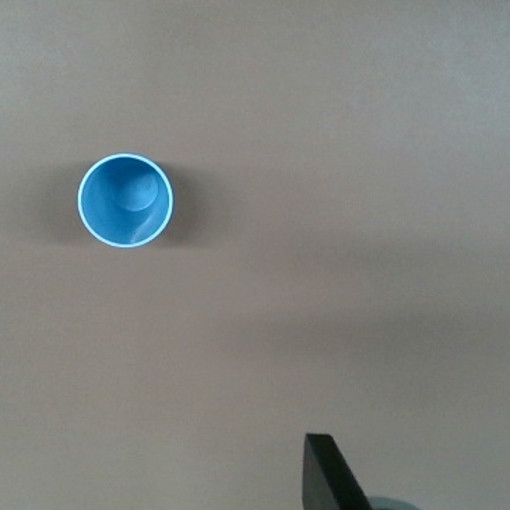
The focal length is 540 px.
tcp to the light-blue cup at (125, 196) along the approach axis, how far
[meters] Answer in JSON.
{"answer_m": 0.391}

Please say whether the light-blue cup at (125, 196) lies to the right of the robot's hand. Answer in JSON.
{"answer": false}

